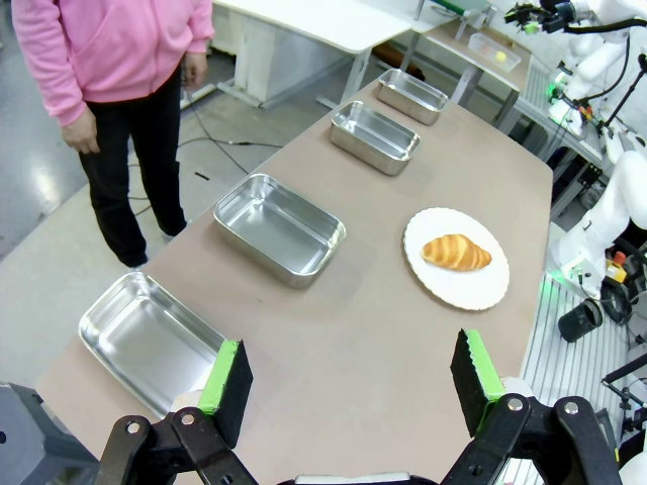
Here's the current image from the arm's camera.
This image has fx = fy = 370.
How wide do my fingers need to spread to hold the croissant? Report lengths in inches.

2.6 in.

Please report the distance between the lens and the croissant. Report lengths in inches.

24.1 in.

